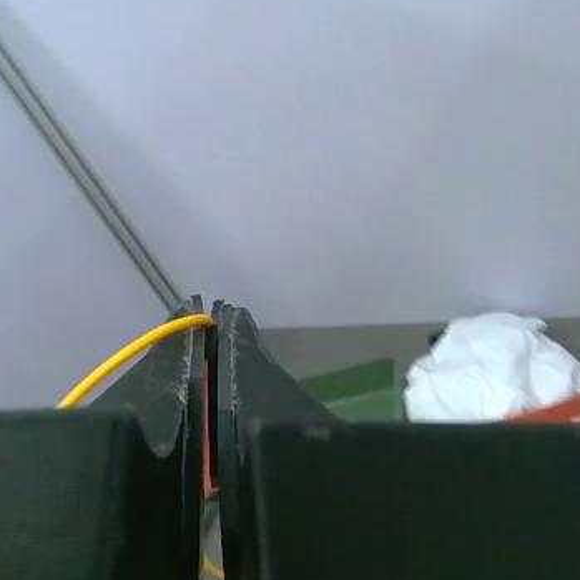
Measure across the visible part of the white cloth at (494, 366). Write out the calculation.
Physical size ≈ 17.7 cm
Endpoints: (408, 383), (566, 352)
Size in the image = sqrt((566 - 408)^2 + (383 - 352)^2) = 161 px
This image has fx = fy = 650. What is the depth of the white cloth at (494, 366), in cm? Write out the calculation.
Depth = focal length * physical size / size in the image = 650 * 17.7 / 161 = 71.5 cm
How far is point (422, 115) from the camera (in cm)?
71.3
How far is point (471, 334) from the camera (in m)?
0.766
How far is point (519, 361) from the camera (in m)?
0.712
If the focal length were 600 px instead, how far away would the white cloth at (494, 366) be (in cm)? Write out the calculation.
Depth = focal length * physical size / size in the image = 600 * 17.7 / 161 = 66.0 cm
